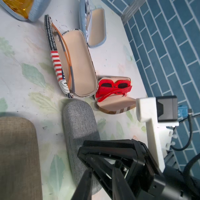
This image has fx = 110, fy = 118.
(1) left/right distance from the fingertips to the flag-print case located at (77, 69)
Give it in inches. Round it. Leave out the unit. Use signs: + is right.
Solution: -2
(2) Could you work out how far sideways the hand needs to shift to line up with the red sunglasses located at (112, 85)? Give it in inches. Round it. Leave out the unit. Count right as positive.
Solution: +1
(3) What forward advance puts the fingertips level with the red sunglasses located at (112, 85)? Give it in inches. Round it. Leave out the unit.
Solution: 9
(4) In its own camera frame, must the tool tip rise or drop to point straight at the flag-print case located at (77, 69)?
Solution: up
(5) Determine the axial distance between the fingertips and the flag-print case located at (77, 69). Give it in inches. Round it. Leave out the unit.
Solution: 8
